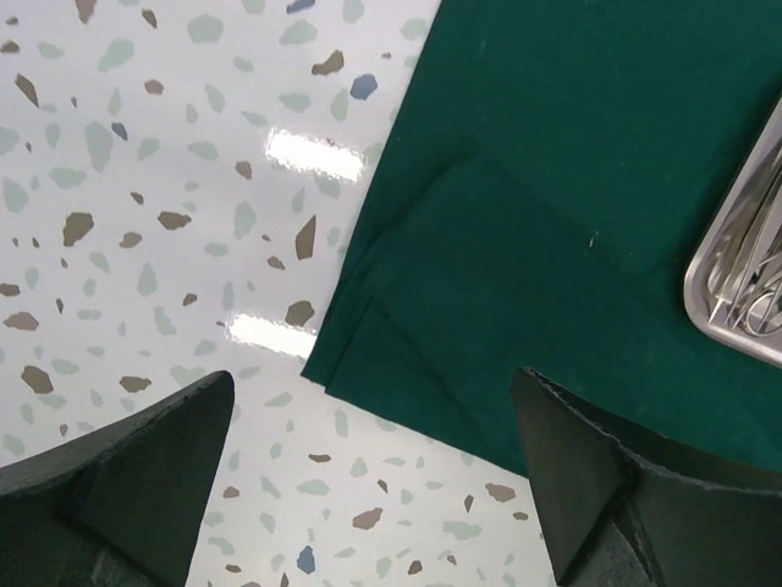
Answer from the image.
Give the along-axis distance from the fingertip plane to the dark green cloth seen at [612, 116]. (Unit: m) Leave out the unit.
0.168
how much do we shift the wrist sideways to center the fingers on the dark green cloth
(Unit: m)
right 0.128
